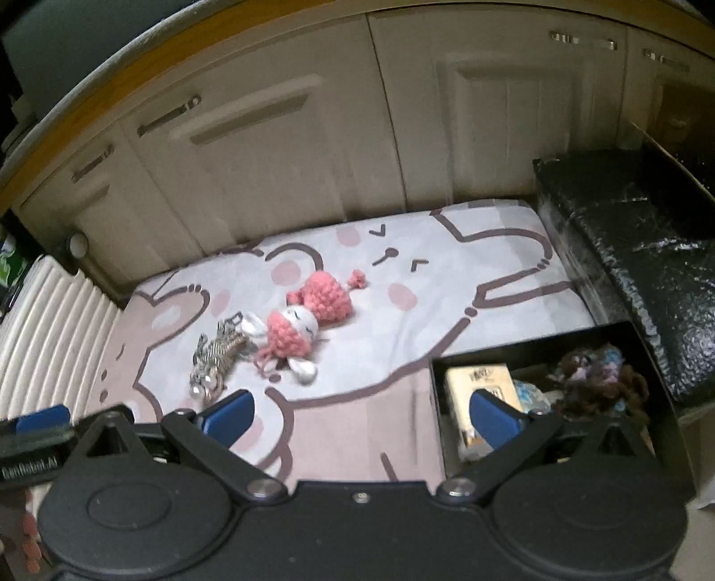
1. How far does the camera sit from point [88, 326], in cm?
It's about 44.9 cm away.
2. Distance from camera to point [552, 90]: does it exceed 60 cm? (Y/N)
N
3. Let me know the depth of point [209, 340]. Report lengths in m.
0.412 m, roughly.
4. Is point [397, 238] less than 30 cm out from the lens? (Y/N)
N
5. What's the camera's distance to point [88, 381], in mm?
The depth is 429 mm.
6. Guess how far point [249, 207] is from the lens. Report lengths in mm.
Maybe 463 mm.
